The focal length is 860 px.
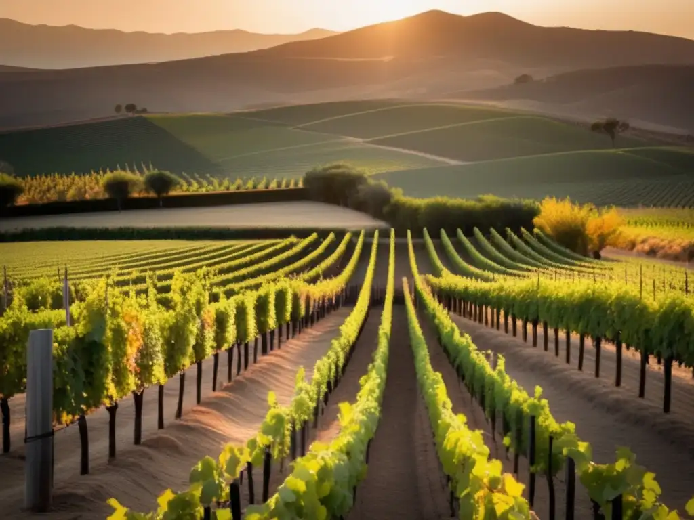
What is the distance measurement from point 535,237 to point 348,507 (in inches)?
2396

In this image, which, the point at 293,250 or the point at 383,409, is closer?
the point at 383,409

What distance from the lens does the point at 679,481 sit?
1381cm

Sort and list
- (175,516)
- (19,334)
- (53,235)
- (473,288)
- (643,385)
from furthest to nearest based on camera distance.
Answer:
(53,235) > (473,288) > (643,385) > (19,334) > (175,516)

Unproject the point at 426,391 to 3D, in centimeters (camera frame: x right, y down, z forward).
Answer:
(148, 244, 1606)

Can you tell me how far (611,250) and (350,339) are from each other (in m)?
49.5

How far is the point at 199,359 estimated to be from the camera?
19.2 m

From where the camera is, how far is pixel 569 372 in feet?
73.0

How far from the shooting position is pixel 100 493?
1184 centimetres

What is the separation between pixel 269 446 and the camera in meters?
11.8

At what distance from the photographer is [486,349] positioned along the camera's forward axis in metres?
28.8

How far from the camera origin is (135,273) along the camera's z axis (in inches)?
1531

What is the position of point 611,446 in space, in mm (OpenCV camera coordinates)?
(4845, 3418, 15828)

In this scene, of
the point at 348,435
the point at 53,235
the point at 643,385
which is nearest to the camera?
the point at 348,435

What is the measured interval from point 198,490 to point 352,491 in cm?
320

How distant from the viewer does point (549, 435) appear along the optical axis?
12.3 m

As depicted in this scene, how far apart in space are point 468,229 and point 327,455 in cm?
6392

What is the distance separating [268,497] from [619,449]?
5596 mm

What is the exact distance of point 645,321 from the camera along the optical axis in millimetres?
18828

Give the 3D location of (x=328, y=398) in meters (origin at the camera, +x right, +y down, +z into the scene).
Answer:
(-0.44, 3.26, 20.36)

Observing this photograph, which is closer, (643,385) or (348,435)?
(348,435)

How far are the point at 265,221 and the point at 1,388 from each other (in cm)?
6089

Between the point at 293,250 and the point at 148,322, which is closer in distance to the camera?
the point at 148,322
